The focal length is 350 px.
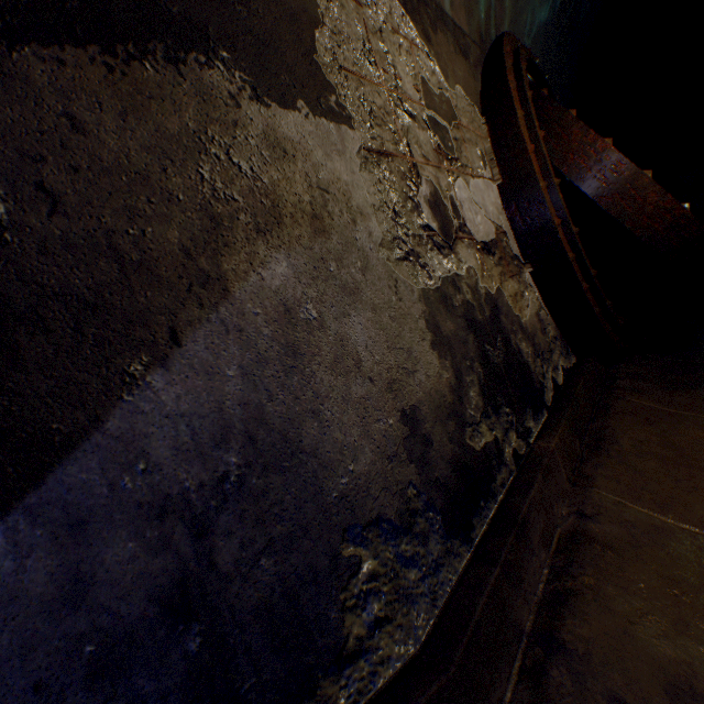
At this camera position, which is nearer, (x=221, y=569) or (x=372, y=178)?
(x=221, y=569)

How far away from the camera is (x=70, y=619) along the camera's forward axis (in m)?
0.63

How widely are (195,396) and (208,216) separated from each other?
42 centimetres

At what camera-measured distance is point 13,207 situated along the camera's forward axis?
667mm

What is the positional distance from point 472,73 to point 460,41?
0.21m

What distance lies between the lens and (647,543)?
4.56 ft

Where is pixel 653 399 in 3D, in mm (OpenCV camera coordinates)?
(2176, 345, 2537)

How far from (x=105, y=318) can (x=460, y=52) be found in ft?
9.23

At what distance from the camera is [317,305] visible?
0.97 m

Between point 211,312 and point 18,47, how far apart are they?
626 millimetres

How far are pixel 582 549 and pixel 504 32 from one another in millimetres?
3615

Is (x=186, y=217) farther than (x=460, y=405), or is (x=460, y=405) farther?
(x=460, y=405)

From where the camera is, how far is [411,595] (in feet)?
3.16

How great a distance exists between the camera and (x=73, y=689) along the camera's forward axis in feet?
2.03

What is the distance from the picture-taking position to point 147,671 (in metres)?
0.67

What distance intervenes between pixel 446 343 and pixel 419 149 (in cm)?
96

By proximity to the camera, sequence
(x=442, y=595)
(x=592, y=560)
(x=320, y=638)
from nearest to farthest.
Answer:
(x=320, y=638) < (x=442, y=595) < (x=592, y=560)

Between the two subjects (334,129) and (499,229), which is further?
(499,229)

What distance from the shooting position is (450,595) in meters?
1.06

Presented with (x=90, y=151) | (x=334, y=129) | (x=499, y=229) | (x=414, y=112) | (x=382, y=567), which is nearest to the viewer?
(x=90, y=151)

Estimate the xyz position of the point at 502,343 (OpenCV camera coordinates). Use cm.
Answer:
(79, -4, 185)

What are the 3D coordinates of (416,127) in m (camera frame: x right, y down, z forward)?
(0.31, -1.08, 1.69)

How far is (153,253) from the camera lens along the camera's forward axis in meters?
0.77
